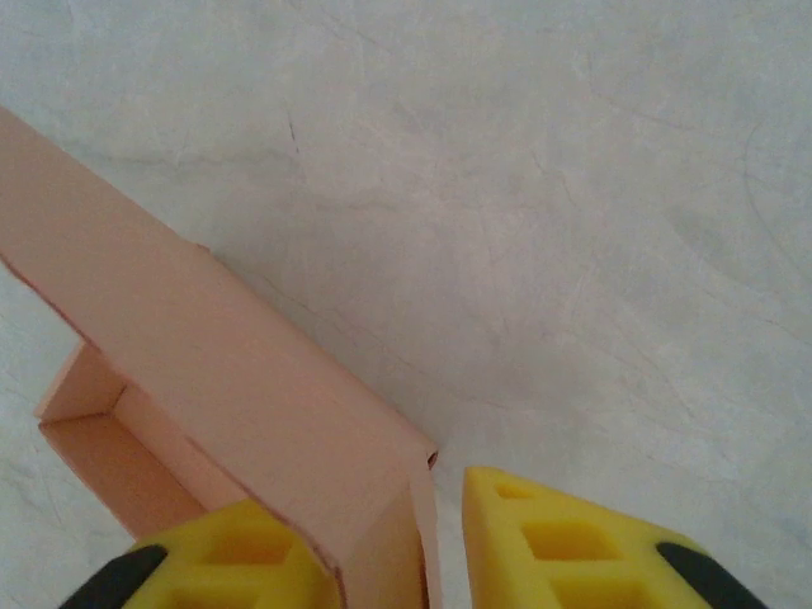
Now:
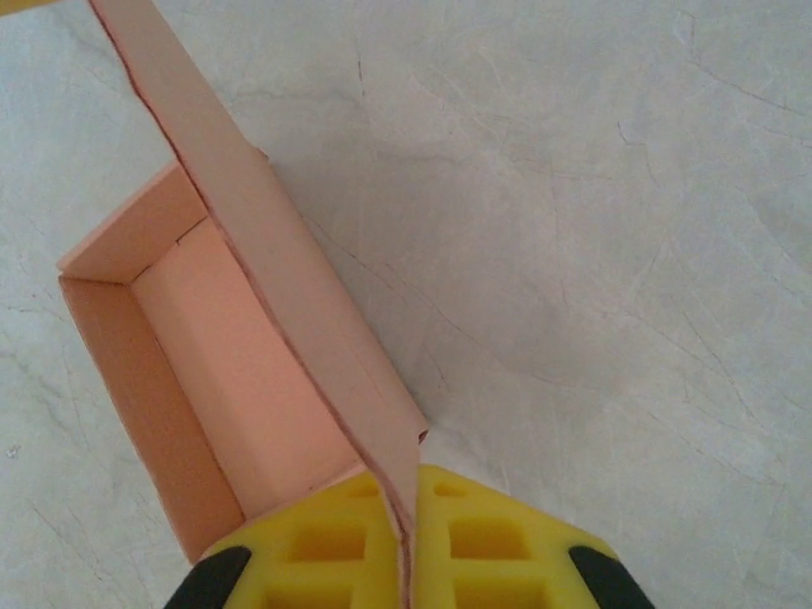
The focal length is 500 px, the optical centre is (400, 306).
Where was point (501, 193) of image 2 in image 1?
[435, 231]
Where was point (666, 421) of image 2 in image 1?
[616, 432]
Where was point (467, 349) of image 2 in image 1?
[420, 384]
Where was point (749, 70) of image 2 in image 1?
[644, 96]
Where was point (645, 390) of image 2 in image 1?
[591, 404]
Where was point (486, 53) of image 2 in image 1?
[406, 103]
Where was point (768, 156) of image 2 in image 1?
[673, 172]
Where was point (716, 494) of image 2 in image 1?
[671, 498]
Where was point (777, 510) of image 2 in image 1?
[730, 507]
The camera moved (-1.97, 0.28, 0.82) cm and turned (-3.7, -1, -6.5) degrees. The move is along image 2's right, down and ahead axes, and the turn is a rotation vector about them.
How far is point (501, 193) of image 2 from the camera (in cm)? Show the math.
Match in image 1: (435, 231)
Lens distortion: small
Without the rotation = (435, 231) rotated by (3.7, 1, 6.5) degrees = (454, 203)
Disparity in x = 454 - 501 = -47 px
Pixels from centre = 454 - 400 = 54 px
Depth = (focal length * move right - pixels from centre * move ahead) / disparity = (500 * (-1.97) - 54 * 0.82) / (-47) = (-985 - 44.28) / (-47) = -1029.28 / (-47) = 21.9 cm
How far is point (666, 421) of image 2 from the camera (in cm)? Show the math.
Match in image 1: (616, 432)
Lens distortion: small
Without the rotation = (616, 432) rotated by (3.7, 1, 6.5) degrees = (609, 423)
Disparity in x = 609 - 666 = -57 px
Pixels from centre = 609 - 400 = 209 px
Depth = (focal length * move right - pixels from centre * move ahead) / disparity = (500 * (-1.97) - 209 * 0.82) / (-57) = (-985 - 171.38) / (-57) = -1156.38 / (-57) = 20.3 cm
